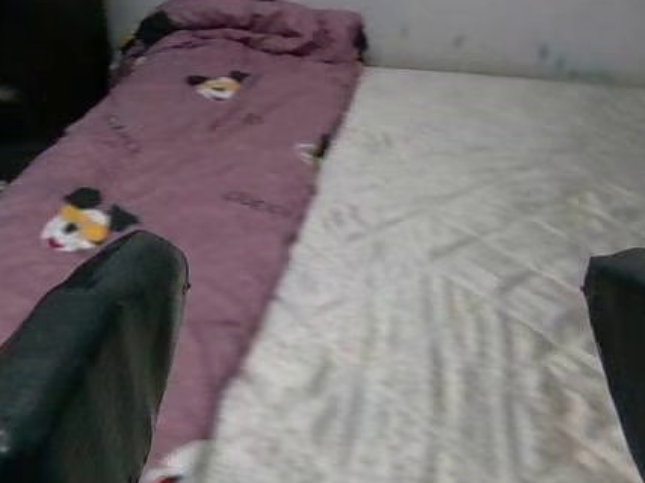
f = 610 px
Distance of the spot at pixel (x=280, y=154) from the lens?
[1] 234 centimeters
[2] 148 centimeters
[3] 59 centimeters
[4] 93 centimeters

[4] 93 centimeters

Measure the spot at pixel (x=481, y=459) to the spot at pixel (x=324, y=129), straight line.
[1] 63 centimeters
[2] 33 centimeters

[1] 63 centimeters

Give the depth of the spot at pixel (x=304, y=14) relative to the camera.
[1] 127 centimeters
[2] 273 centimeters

[1] 127 centimeters

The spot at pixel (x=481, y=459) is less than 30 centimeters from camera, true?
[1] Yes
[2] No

[2] No

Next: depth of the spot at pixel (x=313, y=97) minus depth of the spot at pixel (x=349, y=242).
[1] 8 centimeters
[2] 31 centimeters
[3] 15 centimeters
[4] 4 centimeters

[2] 31 centimeters

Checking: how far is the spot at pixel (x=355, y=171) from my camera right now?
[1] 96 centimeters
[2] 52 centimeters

[1] 96 centimeters

